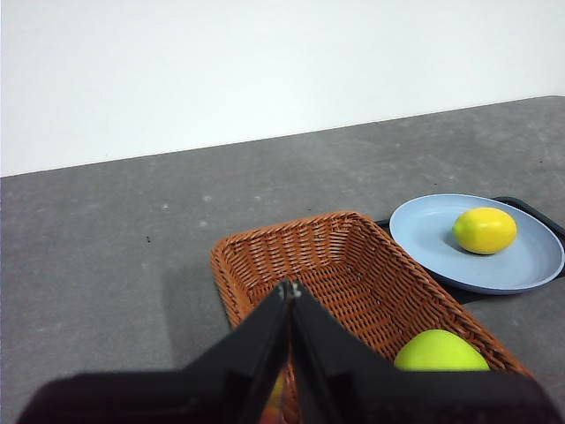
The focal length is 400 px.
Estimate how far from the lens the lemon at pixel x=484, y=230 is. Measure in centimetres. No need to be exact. 48 centimetres
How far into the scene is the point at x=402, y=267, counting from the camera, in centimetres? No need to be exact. 42 centimetres
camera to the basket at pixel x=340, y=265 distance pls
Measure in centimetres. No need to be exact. 49 centimetres
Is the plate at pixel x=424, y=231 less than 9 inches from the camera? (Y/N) N
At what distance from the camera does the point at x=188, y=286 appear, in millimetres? 476 millimetres
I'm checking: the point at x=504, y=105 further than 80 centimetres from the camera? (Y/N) Y
